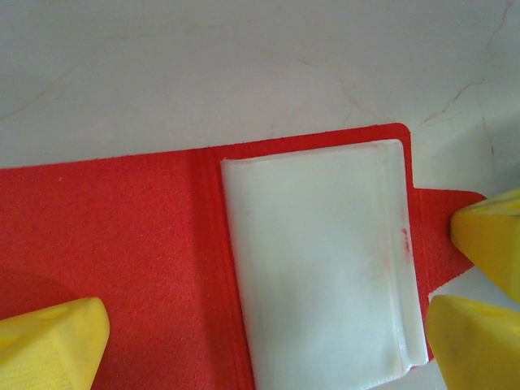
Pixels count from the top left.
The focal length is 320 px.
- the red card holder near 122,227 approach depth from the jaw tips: 2cm
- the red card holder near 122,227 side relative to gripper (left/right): left
